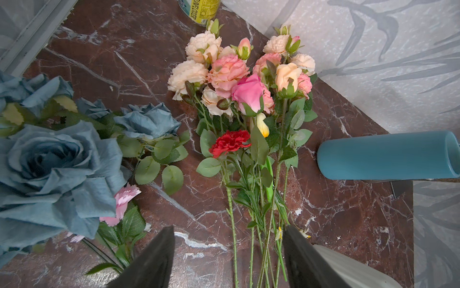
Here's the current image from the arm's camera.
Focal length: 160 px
Query: Which is horizontally closer to the left edge of the image, the blue vase or the red carnation?
Result: The red carnation.
Query: Which side of the blue vase needs a block so the red carnation can't slide sideways into it, left or right, from the camera's view?
Result: Left.
